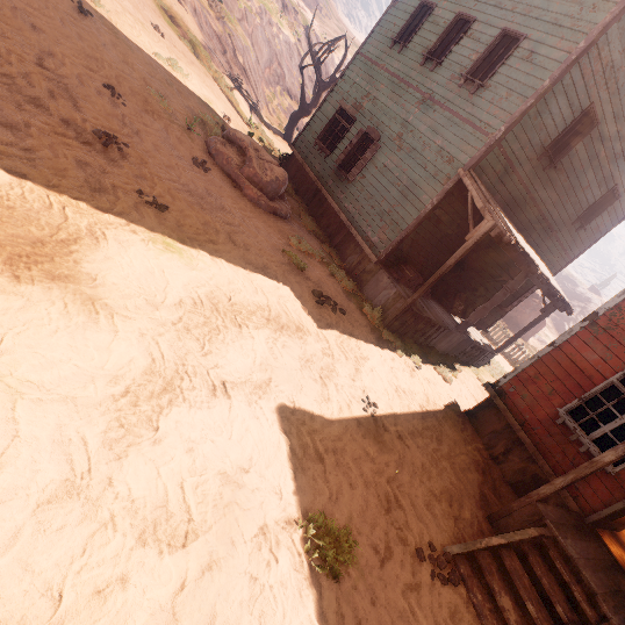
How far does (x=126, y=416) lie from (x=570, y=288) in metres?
74.5

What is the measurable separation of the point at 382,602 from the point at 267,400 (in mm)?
2445

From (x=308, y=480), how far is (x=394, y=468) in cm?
183

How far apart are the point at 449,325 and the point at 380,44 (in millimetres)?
10169

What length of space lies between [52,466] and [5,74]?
6.83m

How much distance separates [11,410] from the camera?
2.69 m

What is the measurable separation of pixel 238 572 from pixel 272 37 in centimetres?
3701

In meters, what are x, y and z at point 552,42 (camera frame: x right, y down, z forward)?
(5.52, -6.18, 8.87)

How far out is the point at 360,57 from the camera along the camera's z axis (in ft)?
46.3

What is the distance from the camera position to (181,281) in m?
5.35

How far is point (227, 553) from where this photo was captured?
2933 mm

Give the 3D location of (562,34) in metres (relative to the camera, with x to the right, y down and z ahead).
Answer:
(5.67, -6.27, 8.74)

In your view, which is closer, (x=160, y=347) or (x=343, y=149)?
(x=160, y=347)

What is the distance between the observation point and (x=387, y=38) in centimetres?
1330

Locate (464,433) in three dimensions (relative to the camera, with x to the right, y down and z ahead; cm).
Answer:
(345, 277, 827)

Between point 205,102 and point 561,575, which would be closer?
point 561,575

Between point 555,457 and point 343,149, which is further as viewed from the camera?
point 343,149

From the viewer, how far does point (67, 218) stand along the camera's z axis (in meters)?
4.78

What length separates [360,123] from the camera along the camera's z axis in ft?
42.9

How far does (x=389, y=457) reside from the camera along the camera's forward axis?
217 inches

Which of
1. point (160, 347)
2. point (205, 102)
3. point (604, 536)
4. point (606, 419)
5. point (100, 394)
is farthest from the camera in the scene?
point (205, 102)

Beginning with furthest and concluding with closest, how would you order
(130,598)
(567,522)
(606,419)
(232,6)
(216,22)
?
(232,6), (216,22), (606,419), (567,522), (130,598)

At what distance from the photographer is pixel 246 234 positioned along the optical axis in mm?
8479
